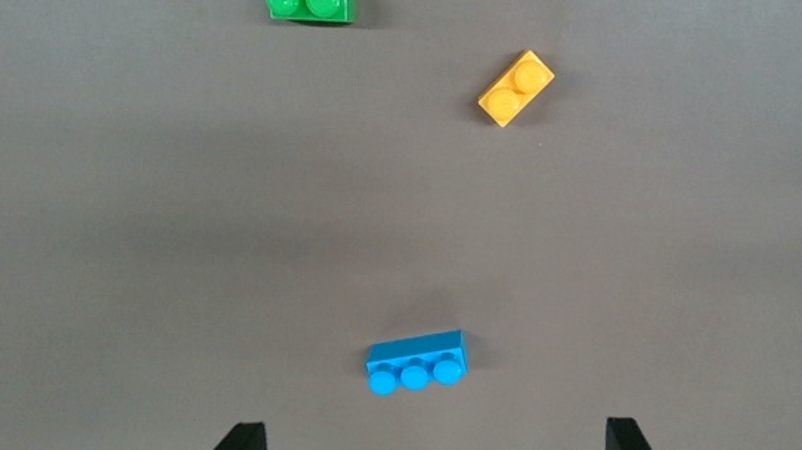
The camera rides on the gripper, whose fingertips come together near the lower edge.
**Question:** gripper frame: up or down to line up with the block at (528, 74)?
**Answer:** In gripper coordinates, the vertical direction toward the block at (528, 74) is up.

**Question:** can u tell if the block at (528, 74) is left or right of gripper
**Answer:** With the gripper as reference, the block at (528, 74) sits to the right.

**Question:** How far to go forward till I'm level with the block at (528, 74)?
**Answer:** Depth-wise, along the approach, the block at (528, 74) lies in front of the fingers by 328 mm.

